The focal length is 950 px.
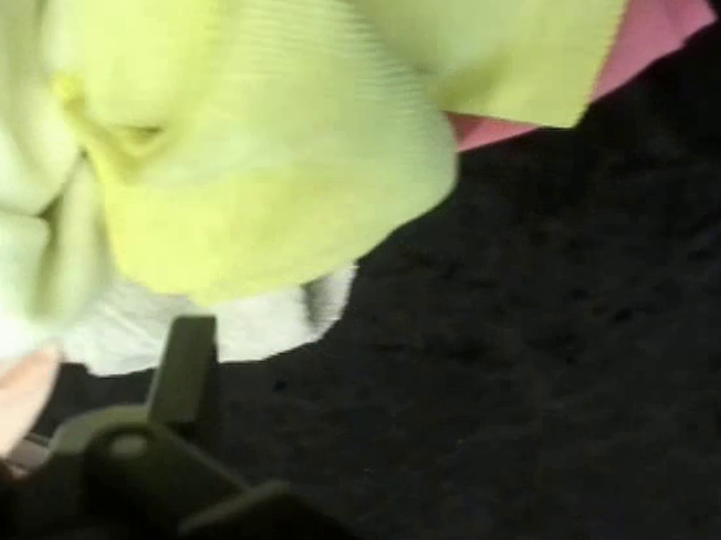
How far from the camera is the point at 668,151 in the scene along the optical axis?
36.6cm

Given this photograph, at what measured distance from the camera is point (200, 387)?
0.429 feet

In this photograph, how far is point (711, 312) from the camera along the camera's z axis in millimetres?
397

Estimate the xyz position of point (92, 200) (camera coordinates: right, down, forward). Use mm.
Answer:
(-82, -21, 288)

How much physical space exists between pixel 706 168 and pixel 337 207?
7.34 inches

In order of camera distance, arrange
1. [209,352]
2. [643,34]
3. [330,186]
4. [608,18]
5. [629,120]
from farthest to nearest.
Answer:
1. [629,120]
2. [643,34]
3. [608,18]
4. [330,186]
5. [209,352]

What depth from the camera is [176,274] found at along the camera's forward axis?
249 millimetres

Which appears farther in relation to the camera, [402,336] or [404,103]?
[402,336]

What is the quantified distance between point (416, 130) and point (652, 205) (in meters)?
0.174

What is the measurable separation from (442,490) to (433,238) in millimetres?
134

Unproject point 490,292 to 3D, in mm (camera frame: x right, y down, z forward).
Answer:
(54, 9, 407)

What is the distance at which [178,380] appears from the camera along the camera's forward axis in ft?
0.430

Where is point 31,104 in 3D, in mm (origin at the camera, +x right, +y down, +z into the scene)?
(-95, -48, 266)

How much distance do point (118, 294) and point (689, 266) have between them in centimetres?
22.5

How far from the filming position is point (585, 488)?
449mm

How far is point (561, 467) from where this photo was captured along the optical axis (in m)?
0.445

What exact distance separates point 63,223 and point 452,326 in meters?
0.191

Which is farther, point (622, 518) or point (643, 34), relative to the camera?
point (622, 518)

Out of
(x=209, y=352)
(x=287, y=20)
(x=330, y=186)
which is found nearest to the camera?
(x=209, y=352)

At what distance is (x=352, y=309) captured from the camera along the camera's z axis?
421 millimetres

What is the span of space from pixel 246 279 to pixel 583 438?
0.237m

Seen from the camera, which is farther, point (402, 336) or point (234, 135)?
point (402, 336)

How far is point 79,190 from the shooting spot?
285mm
